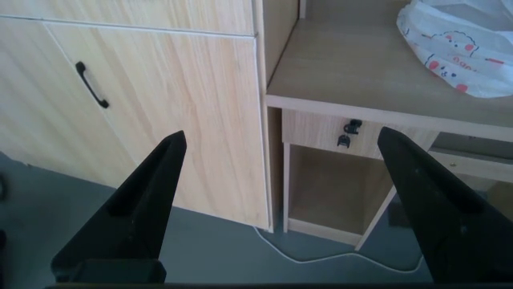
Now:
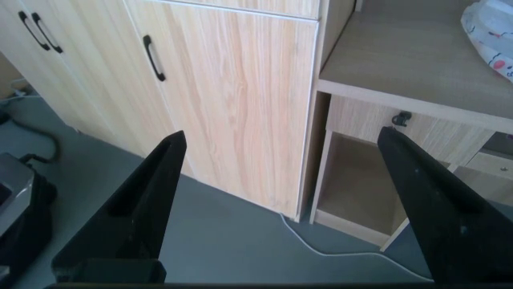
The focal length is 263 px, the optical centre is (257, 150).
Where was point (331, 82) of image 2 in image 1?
[279, 96]
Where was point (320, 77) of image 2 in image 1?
[267, 92]
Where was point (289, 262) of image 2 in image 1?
[268, 276]
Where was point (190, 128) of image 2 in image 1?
[145, 153]
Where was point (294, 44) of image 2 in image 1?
[235, 62]
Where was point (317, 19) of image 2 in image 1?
[253, 35]
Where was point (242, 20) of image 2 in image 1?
[177, 41]
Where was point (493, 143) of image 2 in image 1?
[439, 142]
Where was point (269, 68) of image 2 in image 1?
[214, 87]
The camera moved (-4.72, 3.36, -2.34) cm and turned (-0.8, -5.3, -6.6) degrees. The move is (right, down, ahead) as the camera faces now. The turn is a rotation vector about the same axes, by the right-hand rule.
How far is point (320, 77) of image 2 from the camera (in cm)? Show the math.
In image 1: (267, 92)
Lens distortion: small
Corrected for the turn = (267, 92) rotated by (0.8, 5.3, 6.6) degrees = (298, 91)
Shift in x = 298 - 320 = -22 px
Pixels from centre = 298 - 257 = 41 px
Depth = (focal length × move right - pixels from centre × move ahead) / shift = (263 × (-4.72) - 41 × (-2.34)) / (-22) = (-1241.36 - (-95.94)) / (-22) = -1145.42 / (-22) = 52.1 cm
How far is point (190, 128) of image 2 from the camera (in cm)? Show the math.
In image 1: (145, 153)
Lens distortion: small
Corrected for the turn = (145, 153) rotated by (0.8, 5.3, 6.6) degrees = (173, 138)
Shift in x = 173 - 190 = -17 px
Pixels from centre = 173 - 257 = -84 px
Depth = (focal length × move right - pixels from centre × move ahead) / shift = (263 × (-4.72) - (-84) × (-2.34)) / (-17) = (-1241.36 - 196.56) / (-17) = -1437.92 / (-17) = 84.6 cm
